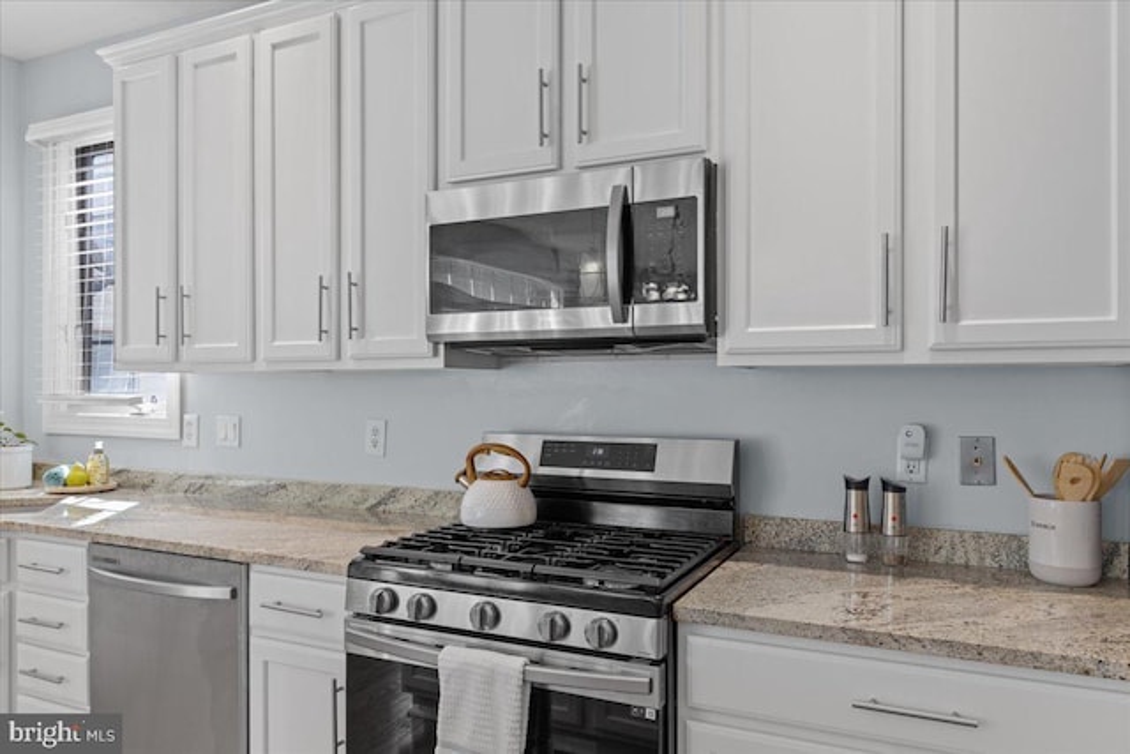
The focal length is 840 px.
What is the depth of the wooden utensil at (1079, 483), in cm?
177.2
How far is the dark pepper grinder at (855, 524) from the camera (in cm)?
197.8
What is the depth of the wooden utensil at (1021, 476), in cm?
187.3
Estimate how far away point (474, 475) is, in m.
2.35
